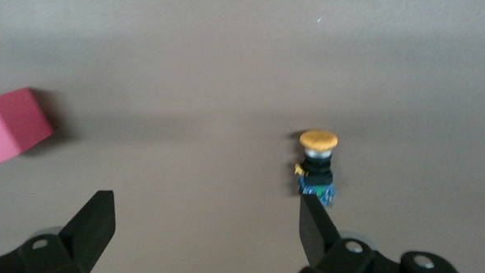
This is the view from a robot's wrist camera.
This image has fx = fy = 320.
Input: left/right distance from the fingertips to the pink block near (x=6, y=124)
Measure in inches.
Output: 8 in to the left
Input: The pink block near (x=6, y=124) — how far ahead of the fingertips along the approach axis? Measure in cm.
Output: around 13 cm
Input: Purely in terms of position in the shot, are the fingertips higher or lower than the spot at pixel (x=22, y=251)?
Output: higher
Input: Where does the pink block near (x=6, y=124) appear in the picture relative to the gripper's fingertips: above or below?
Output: above
